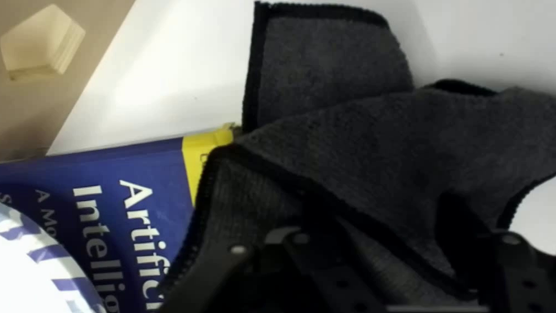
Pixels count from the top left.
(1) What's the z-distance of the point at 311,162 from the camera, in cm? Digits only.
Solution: 13.9
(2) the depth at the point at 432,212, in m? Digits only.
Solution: 0.149
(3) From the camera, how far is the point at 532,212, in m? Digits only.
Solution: 0.187
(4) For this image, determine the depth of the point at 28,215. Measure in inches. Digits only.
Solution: 8.0
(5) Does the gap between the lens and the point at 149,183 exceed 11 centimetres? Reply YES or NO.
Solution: YES
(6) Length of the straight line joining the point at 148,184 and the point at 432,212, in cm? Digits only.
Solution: 12.2
